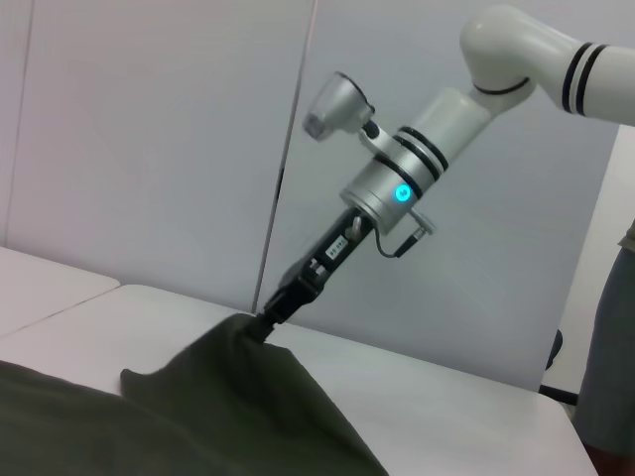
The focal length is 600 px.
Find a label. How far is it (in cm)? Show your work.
Pixel: (333, 250)
Edge pixels: (328, 256), (344, 239)
Size in the image = √((344 - 328)² + (256 - 239)²) = 23 px
Real size ≈ 1.9 cm
Depth = focal length × real size / size in the image = 600 × 1.9 / 23 = 49.6 cm
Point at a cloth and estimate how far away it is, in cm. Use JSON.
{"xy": [234, 407], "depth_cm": 53.0}
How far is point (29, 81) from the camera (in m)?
0.816
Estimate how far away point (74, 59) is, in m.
0.800
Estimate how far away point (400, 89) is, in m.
0.735
